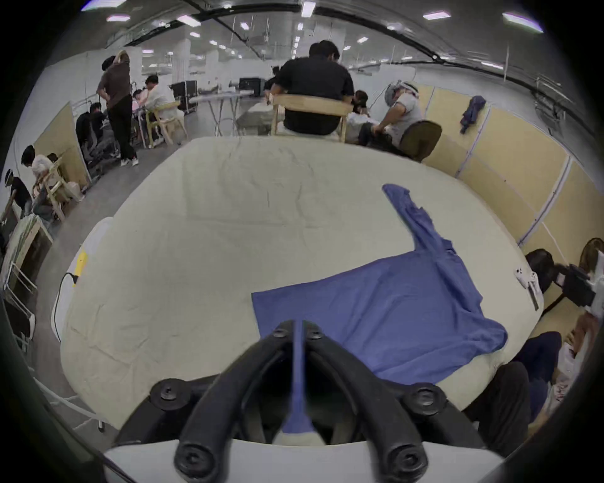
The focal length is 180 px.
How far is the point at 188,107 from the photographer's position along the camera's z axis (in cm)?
397.4

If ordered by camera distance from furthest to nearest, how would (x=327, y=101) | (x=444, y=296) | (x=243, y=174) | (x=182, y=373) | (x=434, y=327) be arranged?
(x=327, y=101) > (x=243, y=174) > (x=444, y=296) > (x=434, y=327) > (x=182, y=373)

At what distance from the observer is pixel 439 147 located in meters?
1.555

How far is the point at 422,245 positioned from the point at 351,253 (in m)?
0.219

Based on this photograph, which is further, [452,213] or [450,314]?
[452,213]

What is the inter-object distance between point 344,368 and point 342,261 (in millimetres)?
291

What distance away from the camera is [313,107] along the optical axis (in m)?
0.846

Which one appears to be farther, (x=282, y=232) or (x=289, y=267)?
(x=282, y=232)

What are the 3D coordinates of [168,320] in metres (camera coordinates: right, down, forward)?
(-0.216, 0.126, 0.219)

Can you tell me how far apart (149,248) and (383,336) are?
0.487m

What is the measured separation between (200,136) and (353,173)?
9.399 ft

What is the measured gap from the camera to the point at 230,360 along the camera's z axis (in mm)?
205

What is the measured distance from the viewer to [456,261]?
38.0 centimetres

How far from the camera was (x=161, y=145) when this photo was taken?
6.654 feet

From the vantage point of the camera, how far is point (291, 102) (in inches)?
33.14

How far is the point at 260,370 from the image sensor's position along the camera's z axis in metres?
0.062

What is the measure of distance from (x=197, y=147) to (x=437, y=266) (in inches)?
39.89

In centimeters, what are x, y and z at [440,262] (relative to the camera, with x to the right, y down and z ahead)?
(36.0, 5.2, 37.4)

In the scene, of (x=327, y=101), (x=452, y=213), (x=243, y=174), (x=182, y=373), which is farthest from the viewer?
(x=327, y=101)

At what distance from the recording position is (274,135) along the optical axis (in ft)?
3.616

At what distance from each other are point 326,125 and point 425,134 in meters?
0.801

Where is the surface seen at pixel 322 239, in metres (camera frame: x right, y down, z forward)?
(0.043, -0.006, 0.377)

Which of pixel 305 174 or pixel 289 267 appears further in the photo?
pixel 305 174
